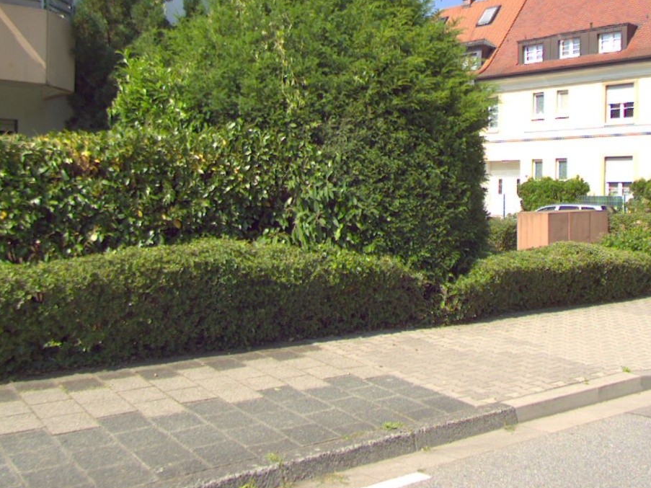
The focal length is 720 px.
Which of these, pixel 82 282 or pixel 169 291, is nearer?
pixel 82 282

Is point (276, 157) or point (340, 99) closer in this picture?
point (276, 157)

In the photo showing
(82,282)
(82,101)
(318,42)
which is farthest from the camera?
(82,101)

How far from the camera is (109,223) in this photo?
21.2 feet

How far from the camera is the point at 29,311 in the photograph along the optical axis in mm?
5386

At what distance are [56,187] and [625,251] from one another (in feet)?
24.8

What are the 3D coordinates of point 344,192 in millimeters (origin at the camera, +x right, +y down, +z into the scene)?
(199, -514, 7388)

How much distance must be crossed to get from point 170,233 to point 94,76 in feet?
12.4

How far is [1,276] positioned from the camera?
5227mm

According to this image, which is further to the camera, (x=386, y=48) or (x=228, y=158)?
(x=386, y=48)

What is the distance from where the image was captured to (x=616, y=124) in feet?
103

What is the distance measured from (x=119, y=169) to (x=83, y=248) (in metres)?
0.76

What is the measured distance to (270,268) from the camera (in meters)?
6.55

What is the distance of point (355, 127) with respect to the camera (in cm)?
748

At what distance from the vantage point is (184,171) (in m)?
6.87

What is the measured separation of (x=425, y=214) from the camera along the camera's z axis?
7.85 m

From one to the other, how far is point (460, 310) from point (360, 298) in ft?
4.40

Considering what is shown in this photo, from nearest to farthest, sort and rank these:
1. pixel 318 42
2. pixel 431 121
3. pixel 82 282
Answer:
pixel 82 282
pixel 318 42
pixel 431 121

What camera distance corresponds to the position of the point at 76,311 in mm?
5583

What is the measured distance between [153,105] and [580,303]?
19.4ft

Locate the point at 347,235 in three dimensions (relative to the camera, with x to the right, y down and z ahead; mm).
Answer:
(229, -90, 7494)

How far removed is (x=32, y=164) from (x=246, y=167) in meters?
2.07

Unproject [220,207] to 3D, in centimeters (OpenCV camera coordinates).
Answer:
(-109, -37, 736)
